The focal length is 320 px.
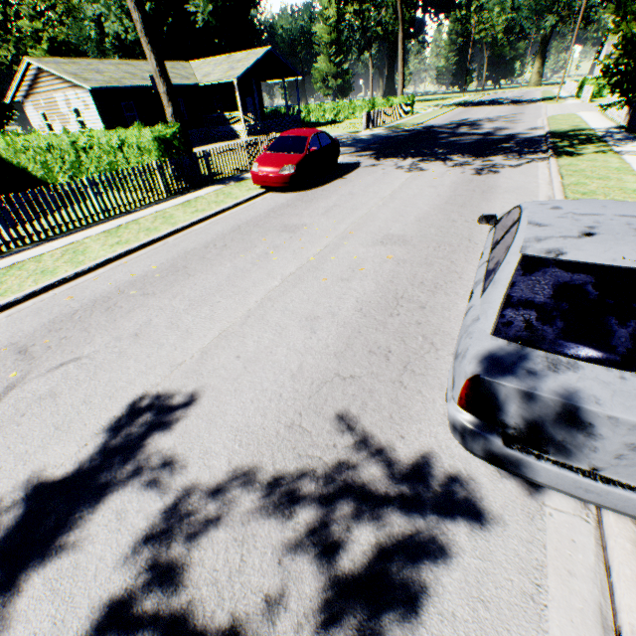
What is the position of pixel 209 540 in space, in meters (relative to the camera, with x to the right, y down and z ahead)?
(-0.84, 1.72, 2.46)

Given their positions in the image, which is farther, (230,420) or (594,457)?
(230,420)

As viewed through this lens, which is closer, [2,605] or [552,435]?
[552,435]

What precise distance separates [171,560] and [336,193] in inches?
409

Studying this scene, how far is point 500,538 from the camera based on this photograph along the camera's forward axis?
2.32m

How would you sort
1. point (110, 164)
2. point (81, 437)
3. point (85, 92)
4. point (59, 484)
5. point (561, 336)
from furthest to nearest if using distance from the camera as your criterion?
point (85, 92) → point (110, 164) → point (81, 437) → point (59, 484) → point (561, 336)

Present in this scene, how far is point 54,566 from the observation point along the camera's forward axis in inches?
94.4

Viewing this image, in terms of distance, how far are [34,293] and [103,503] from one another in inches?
214

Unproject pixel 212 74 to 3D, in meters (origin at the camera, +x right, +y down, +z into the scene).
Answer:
(-9.72, -22.40, 29.20)

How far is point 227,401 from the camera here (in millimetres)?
3586

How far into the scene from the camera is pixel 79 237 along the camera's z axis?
8781 mm

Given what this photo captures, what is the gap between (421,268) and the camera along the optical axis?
228 inches

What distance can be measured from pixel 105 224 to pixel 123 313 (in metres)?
5.95

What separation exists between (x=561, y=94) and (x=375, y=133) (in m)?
37.4

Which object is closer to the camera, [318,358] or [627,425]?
[627,425]

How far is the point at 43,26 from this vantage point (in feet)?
184

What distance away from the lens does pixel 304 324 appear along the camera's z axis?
4680 millimetres

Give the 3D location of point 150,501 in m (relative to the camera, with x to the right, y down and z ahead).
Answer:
(-1.44, 1.58, 2.74)

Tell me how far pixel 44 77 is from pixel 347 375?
3469cm

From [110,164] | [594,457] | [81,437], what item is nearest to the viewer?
[594,457]

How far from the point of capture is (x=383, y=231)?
7.49 meters

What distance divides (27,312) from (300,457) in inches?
234

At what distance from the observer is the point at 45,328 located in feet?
17.1
